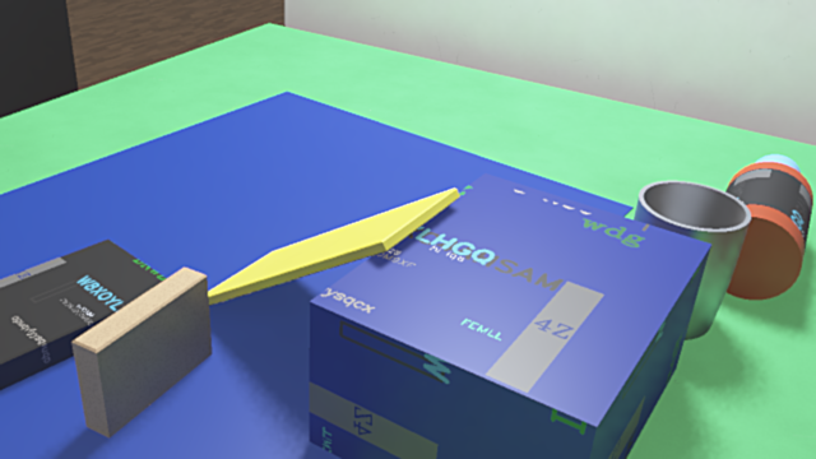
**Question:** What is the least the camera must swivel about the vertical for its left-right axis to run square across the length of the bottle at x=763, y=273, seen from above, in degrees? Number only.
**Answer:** 25

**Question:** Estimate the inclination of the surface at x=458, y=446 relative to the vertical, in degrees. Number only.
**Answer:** 0

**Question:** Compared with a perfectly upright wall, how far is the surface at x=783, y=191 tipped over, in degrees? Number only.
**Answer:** 76

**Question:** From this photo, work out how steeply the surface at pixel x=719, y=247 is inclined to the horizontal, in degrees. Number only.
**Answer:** 90

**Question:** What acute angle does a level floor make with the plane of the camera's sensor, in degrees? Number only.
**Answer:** 61

